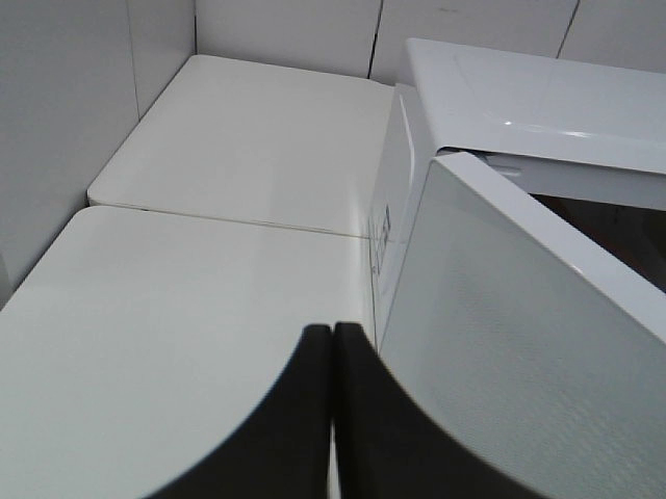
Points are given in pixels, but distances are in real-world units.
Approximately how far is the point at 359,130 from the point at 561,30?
1.523 ft

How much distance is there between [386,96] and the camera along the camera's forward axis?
106.1 cm

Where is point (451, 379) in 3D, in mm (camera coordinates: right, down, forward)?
(86, 109, 368)

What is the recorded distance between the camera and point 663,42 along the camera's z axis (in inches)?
39.80

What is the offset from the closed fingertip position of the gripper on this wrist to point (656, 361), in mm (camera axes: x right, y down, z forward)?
(143, 27, 106)

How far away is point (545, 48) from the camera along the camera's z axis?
1039mm

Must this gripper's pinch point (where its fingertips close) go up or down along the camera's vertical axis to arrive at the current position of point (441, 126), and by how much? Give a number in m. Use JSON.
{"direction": "up", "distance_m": 0.106}

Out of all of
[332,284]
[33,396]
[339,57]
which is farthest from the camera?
[339,57]

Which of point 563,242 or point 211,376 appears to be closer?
point 563,242

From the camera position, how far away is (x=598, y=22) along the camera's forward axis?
1.00 m

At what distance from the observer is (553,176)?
14.69 inches

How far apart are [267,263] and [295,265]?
32 mm

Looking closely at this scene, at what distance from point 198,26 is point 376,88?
39.2 cm

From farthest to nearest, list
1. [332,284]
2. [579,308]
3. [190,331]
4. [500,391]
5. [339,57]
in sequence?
[339,57], [332,284], [190,331], [500,391], [579,308]

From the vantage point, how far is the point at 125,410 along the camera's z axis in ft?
1.41

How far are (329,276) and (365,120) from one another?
44.5cm

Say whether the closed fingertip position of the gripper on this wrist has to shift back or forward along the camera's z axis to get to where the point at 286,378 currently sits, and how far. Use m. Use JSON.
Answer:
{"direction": "back", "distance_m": 0.030}

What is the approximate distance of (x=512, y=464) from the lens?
0.32m

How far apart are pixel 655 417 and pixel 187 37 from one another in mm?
1020

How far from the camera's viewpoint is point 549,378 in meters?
0.29

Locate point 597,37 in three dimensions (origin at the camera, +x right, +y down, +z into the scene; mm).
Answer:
(522, -371, 1015)

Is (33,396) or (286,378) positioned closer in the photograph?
(286,378)

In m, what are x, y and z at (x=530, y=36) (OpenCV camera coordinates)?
(0.395, -0.377, 1.027)

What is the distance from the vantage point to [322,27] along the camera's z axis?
3.460ft

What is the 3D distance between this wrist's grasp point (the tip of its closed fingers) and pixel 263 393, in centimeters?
36.5

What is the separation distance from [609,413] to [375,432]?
0.755 feet

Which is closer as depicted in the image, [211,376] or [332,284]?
[211,376]
